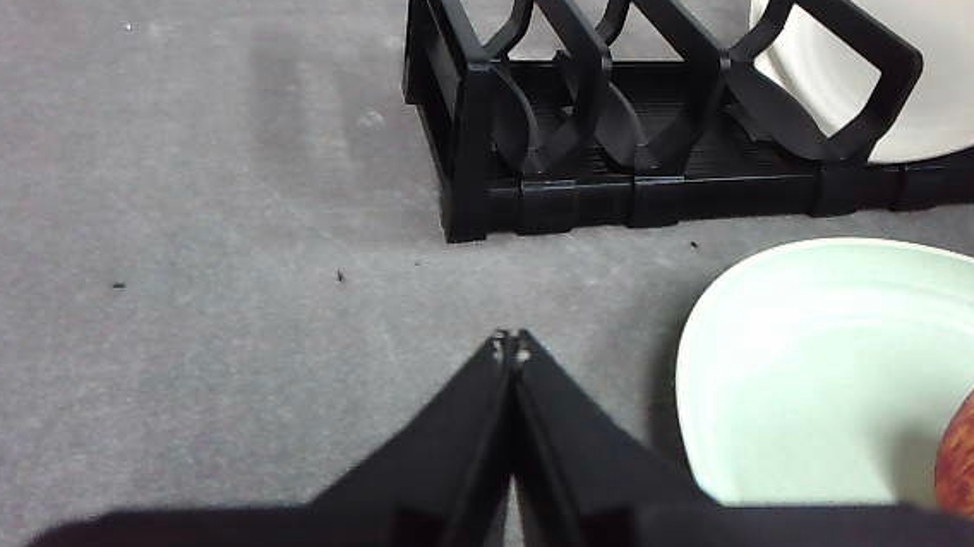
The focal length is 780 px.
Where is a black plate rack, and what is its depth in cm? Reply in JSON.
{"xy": [571, 139], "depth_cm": 31.3}
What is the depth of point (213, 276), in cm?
27.4
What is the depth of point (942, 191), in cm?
36.9
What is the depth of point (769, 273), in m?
0.287
